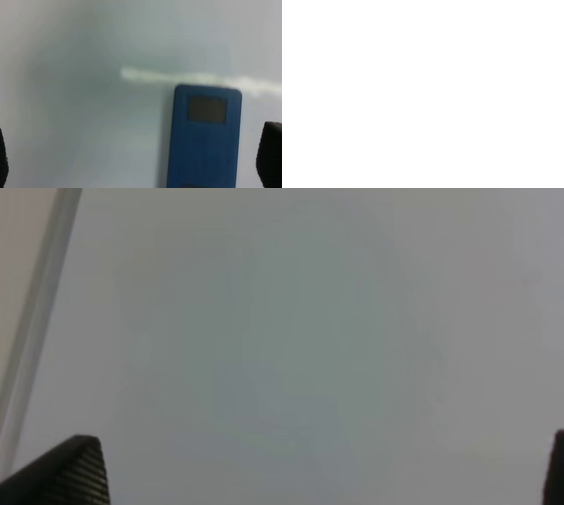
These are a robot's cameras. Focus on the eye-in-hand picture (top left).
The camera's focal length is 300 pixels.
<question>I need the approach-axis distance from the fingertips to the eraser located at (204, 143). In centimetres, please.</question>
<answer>10.9 centimetres</answer>
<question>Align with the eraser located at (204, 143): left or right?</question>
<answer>Right</answer>
